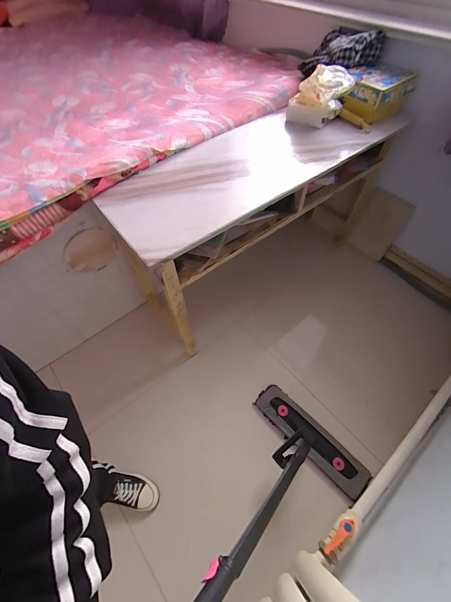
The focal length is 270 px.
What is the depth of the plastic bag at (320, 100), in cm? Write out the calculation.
Edge pixels: (334, 65), (304, 125)
Real size ≈ 23.9 cm
Size in the image = sqrt((334 - 304)^2 + (125 - 65)^2) = 67 px
Distance = focal length * real size / size in the image = 270 * 23.9 / 67 = 96.3 cm
